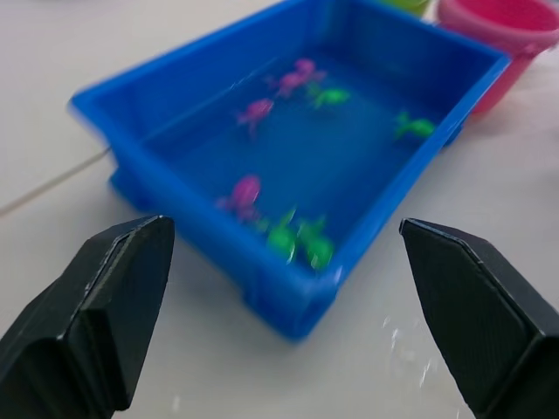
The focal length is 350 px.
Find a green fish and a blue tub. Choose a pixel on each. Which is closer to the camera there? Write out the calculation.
Green fish: at (330, 96), depth: about 32.8 cm
Blue tub: at (183, 122), depth: about 28.0 cm
Comparison: 28.0 < 32.8
Closer: blue tub
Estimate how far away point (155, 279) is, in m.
0.083
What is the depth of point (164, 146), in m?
0.271
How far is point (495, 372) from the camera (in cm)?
6.2
